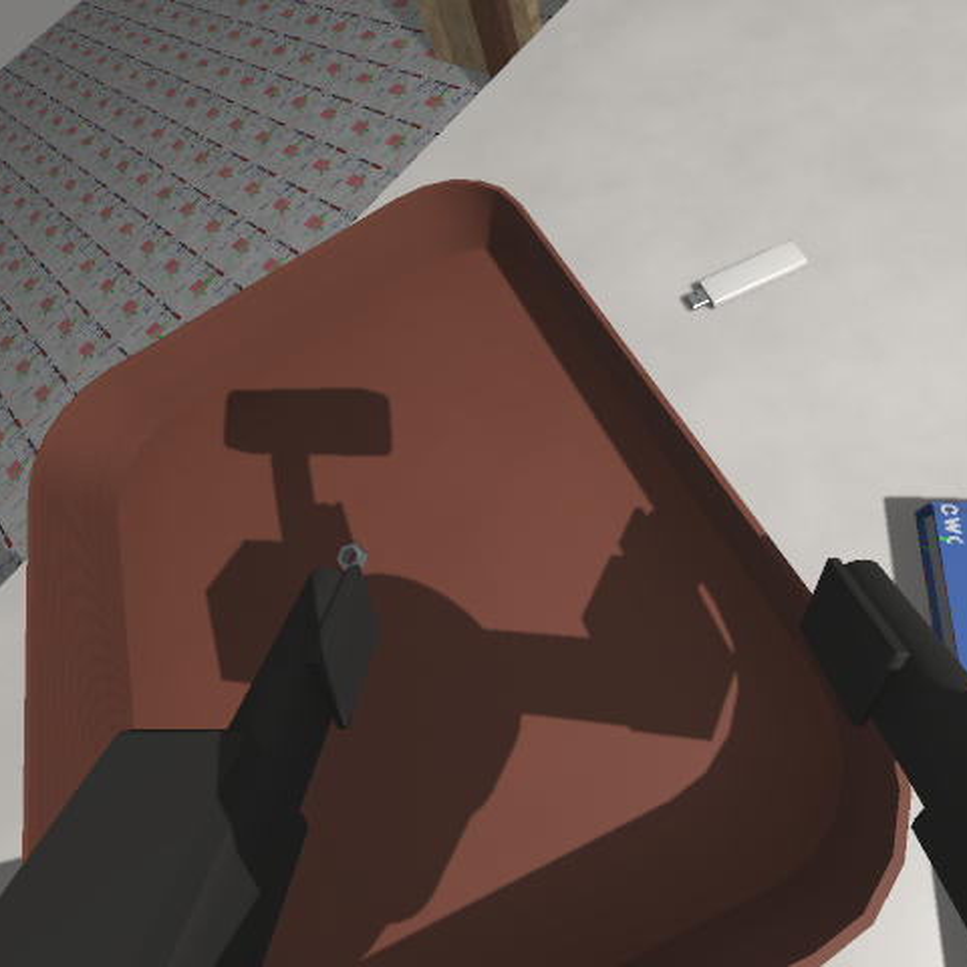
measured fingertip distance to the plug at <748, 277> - 159 mm
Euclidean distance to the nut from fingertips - 122 mm
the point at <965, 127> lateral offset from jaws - Right 167 mm
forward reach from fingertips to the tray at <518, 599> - 44 mm
